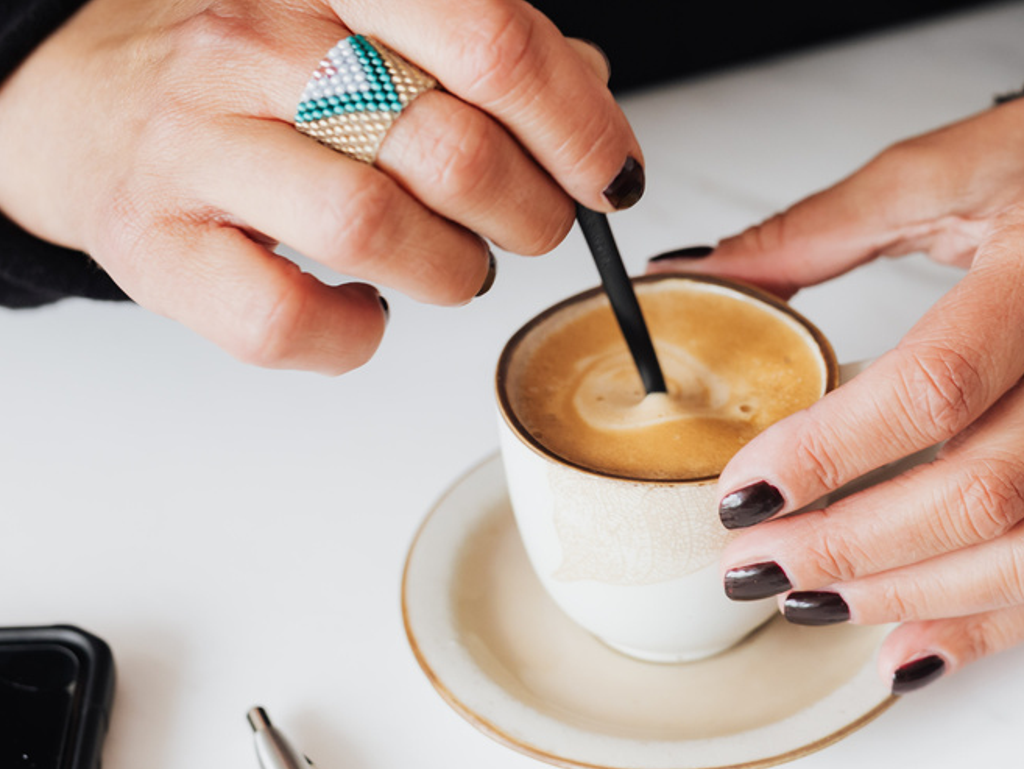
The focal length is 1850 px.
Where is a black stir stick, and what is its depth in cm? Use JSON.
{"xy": [621, 297], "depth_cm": 41.8}
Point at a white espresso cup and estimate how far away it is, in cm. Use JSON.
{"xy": [633, 518], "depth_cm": 39.4}
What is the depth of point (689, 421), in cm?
42.3
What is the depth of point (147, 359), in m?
0.503
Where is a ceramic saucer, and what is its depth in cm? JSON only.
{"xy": [602, 683], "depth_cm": 42.3}
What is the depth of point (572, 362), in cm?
43.8
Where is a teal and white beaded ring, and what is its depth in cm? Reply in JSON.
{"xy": [359, 95], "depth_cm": 37.3}
